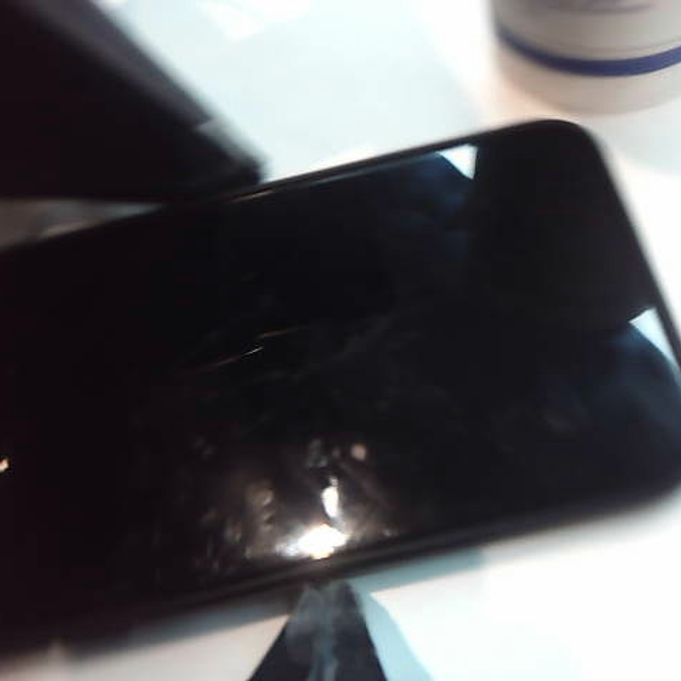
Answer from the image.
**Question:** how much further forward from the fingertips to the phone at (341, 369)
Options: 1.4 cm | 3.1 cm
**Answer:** 3.1 cm

